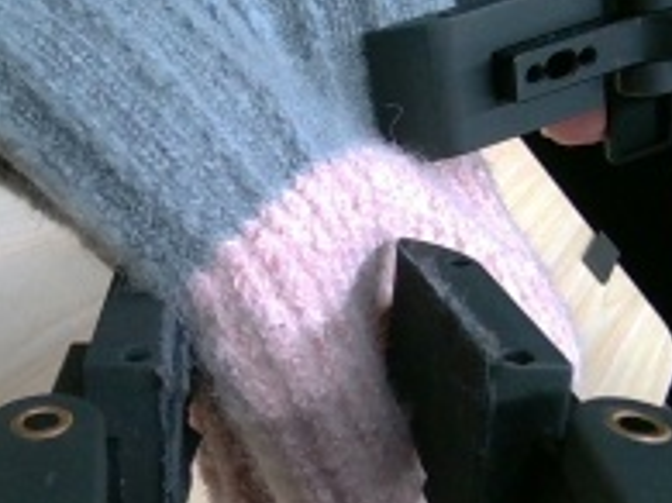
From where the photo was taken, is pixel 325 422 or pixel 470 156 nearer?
pixel 325 422

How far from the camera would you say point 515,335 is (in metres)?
0.081

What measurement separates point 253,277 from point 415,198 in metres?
0.038

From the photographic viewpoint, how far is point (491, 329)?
8.1 centimetres

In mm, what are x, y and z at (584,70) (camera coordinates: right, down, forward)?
(41, -31, 134)

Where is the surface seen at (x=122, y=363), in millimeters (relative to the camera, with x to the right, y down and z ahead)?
(-22, 12, 75)

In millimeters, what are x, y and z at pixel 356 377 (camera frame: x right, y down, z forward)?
(3, 17, 105)

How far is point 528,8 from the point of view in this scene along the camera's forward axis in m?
0.131

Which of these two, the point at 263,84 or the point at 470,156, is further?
the point at 470,156

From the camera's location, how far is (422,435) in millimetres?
95

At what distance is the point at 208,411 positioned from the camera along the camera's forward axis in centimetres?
11.5

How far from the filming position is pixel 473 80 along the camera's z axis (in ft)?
0.427

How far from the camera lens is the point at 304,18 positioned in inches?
5.15

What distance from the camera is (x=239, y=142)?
115 mm

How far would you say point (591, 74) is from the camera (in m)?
0.134

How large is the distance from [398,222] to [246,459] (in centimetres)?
4.7

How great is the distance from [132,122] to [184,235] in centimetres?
1.8

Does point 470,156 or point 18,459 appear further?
point 470,156

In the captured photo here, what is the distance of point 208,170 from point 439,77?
0.043 metres

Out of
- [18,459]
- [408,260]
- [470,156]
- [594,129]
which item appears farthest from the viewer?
[594,129]

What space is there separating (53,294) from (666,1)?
195 mm

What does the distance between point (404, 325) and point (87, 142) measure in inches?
2.02

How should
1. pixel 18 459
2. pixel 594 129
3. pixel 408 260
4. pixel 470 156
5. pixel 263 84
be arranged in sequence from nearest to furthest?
pixel 18 459 < pixel 408 260 < pixel 263 84 < pixel 470 156 < pixel 594 129
